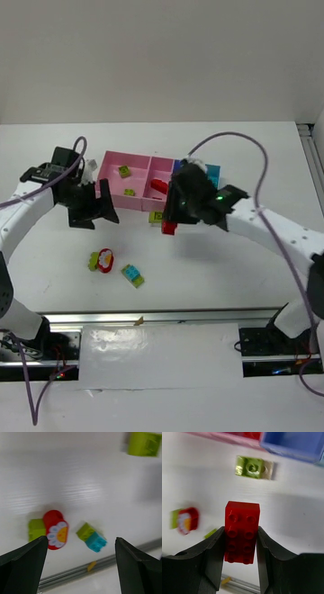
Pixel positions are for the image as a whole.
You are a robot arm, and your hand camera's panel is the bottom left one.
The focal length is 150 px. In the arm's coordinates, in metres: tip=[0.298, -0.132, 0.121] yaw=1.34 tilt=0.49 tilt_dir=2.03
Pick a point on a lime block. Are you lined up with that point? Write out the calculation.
Lime block: at (36, 529)
Where the gripper would land: (55, 496)
Gap right in the picture ≈ -0.040 m
Gap up in the picture ≈ -0.035 m
Picture right, in the arm's axes = (cos(yaw), sin(yaw)) = (cos(1.34), sin(1.34)) = (0.229, 0.973)
Picture up, in the arm's axes = (-sin(yaw), cos(yaw)) = (-0.973, 0.229)
Move = gap right * picture right + gap up * picture up = -0.040 * (0.229, 0.973) + (-0.035) * (-0.973, 0.229) = (0.025, -0.047) m
Target = tip + move = (0.298, -0.132) + (0.025, -0.047) = (0.323, -0.179) m
Distance to move = sqrt(0.025^2 + (-0.047)^2) = 0.053 m
Lined up (within 0.02 m)? 0.053 >= 0.02, so no
